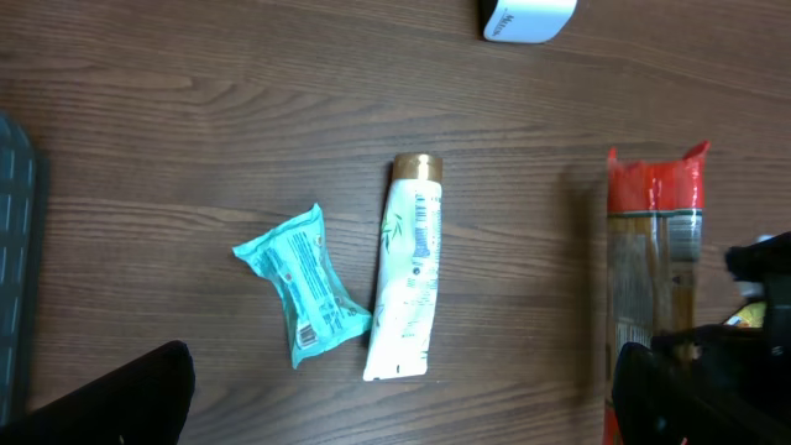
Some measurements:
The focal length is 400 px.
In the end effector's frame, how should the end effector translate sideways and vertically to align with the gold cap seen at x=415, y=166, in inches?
right 0.7in, down 1.8in

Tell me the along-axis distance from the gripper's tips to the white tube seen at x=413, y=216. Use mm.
~261mm

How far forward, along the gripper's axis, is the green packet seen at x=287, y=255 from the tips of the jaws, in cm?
~23.2cm

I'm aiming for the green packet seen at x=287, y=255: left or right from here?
left

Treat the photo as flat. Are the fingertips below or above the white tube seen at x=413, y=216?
below

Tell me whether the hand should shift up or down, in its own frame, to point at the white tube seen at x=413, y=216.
down

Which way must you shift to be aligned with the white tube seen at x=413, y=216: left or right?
right

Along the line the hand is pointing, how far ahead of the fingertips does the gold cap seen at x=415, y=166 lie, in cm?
~28.8cm

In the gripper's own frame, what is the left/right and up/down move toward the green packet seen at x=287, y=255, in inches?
left 3.8in, down 4.2in

